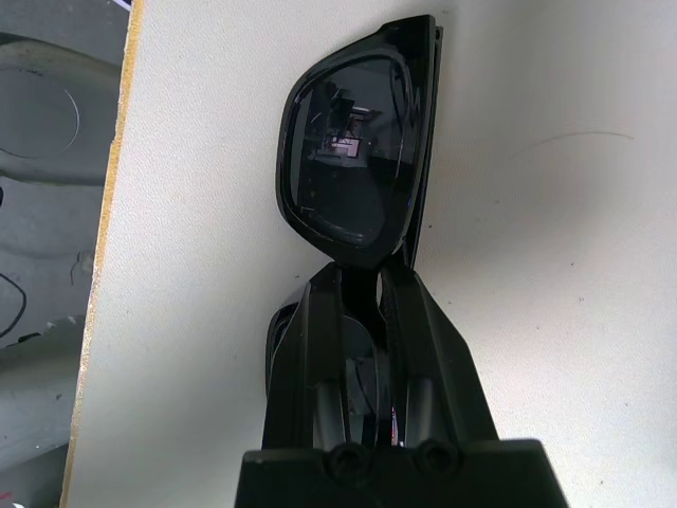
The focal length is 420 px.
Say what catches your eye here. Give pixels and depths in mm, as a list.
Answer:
- glossy black plastic sunglasses (355, 147): 131 mm

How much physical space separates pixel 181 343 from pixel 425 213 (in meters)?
0.107

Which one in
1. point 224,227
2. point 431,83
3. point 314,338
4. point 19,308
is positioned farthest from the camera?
point 19,308

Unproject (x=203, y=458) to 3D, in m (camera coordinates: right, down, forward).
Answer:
(-0.054, 0.085, 0.170)

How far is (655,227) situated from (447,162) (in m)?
0.082

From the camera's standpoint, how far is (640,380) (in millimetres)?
163

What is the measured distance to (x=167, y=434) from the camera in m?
0.169

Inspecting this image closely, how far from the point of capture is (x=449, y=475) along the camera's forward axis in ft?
0.202

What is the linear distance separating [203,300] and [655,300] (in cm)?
17.4

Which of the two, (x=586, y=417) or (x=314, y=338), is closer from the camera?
(x=314, y=338)

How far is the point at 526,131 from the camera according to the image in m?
0.149

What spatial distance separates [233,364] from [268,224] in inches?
2.26

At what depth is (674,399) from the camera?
0.537 ft

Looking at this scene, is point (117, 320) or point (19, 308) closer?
point (117, 320)

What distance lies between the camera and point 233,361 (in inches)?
6.46

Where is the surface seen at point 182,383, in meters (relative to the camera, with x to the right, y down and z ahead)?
(-0.060, 0.052, 0.166)

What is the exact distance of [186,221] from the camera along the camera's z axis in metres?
0.157

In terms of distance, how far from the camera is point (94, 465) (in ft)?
0.564
